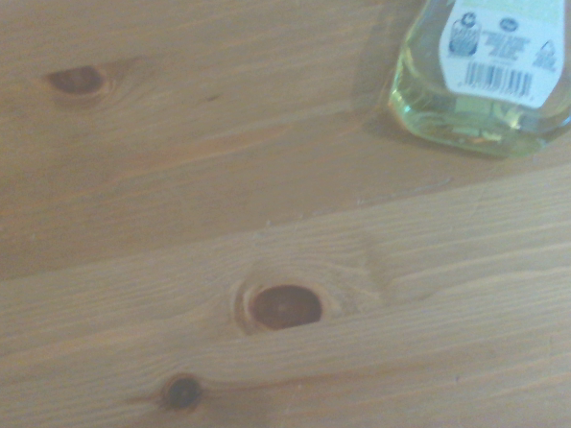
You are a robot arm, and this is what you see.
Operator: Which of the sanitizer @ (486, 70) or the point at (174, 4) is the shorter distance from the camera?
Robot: The sanitizer @ (486, 70)
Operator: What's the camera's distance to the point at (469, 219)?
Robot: 260 mm
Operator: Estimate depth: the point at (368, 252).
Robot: 258 mm
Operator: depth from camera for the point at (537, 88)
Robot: 231 mm
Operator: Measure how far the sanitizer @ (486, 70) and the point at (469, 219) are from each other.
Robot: 65 mm
